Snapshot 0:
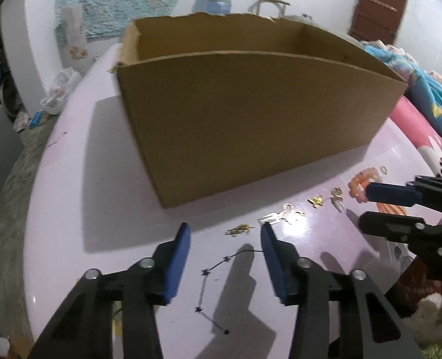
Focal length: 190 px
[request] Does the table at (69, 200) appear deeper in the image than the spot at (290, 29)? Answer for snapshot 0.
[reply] no
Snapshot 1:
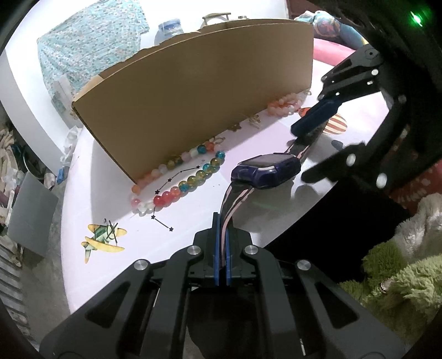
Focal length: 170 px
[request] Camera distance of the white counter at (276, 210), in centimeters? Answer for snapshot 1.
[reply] 13.3 centimeters
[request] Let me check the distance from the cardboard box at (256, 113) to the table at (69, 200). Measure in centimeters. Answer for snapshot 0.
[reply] 17.7 centimeters
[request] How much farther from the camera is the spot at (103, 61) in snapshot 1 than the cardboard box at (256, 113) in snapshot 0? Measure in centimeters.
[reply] 109.1 centimeters
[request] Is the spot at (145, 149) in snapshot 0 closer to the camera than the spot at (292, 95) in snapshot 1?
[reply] yes
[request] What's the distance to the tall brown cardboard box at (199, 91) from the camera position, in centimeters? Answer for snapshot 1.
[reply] 14.4 centimeters
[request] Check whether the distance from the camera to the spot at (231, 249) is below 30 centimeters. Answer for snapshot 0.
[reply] yes
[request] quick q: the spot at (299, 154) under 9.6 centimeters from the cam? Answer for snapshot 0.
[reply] no
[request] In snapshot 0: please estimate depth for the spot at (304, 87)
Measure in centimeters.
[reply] 9.2 centimeters
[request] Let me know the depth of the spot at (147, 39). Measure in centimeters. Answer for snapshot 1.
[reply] 131.4 centimeters
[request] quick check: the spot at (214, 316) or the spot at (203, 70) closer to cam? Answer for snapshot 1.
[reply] the spot at (214, 316)
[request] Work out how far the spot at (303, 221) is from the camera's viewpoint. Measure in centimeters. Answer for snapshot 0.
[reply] 14.7 centimeters
